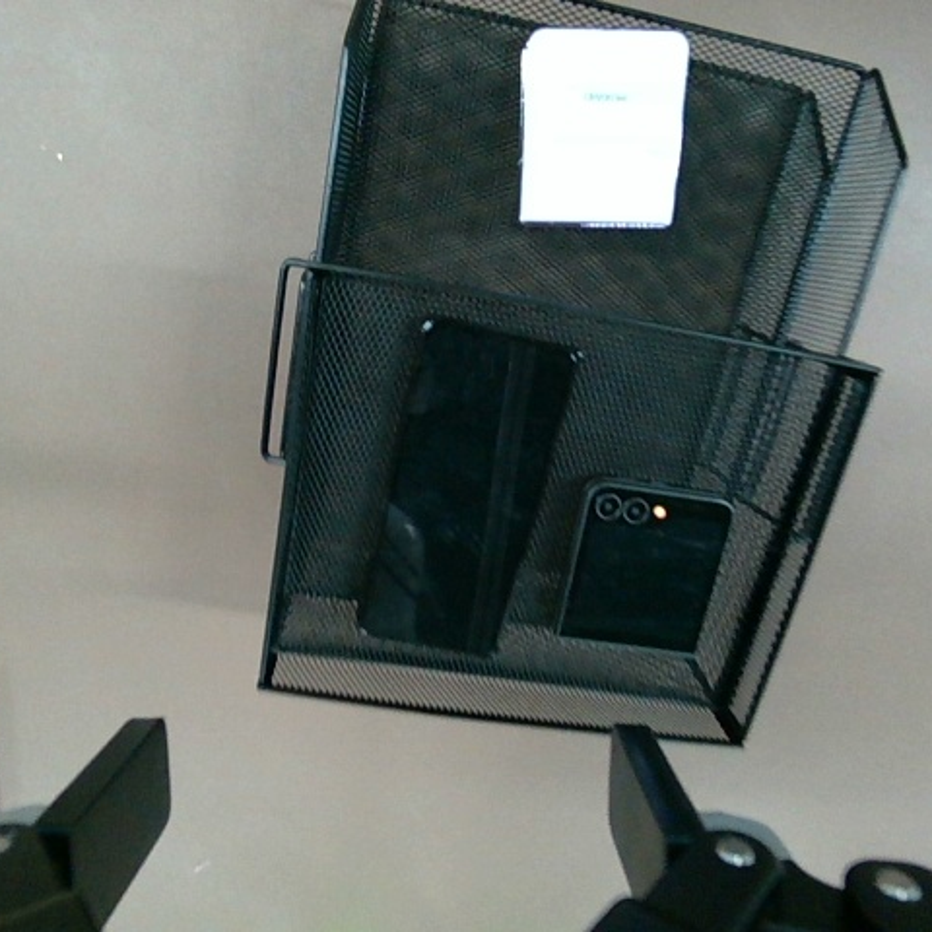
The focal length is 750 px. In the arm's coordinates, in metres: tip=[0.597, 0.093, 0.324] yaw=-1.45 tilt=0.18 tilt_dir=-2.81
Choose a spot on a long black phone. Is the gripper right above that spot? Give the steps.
Long black phone: at (466, 482)
Going straight down, the gripper lands at: (401, 483)
Gap right in the picture: about 0.029 m
Gap up in the picture: about -0.001 m
Picture right, in the arm's axes = (cos(yaw), sin(yaw)) = (cos(-1.45), sin(-1.45)) = (0.121, -0.993)
Picture up, in the arm's axes = (-sin(yaw), cos(yaw)) = (0.993, 0.121)
Move = gap right * picture right + gap up * picture up = 0.029 * (0.121, -0.993) + (-0.001) * (0.993, 0.121) = (0.003, -0.029) m
Target = tip + move = (0.597, 0.093) + (0.003, -0.029) = (0.600, 0.064) m
Length of the move = sqrt(0.003^2 + (-0.029)^2) = 0.029 m
Lined up (within 0.02 m)? 0.029 >= 0.02, so no
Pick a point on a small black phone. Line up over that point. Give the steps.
Small black phone: at (641, 565)
Going straight down, the gripper lands at: (401, 483)
Gap right in the picture: about 0.113 m
Gap up in the picture: about -0.045 m
Picture right, in the arm's axes = (cos(yaw), sin(yaw)) = (cos(-1.45), sin(-1.45)) = (0.121, -0.993)
Picture up, in the arm's axes = (-sin(yaw), cos(yaw)) = (0.993, 0.121)
Move = gap right * picture right + gap up * picture up = 0.113 * (0.121, -0.993) + (-0.045) * (0.993, 0.121) = (-0.031, -0.118) m
Target = tip + move = (0.597, 0.093) + (-0.031, -0.118) = (0.566, -0.025) m
Length of the move = sqrt((-0.031)^2 + (-0.118)^2) = 0.122 m
Lined up already (within 0.02 m)? 0.122 >= 0.02, so no
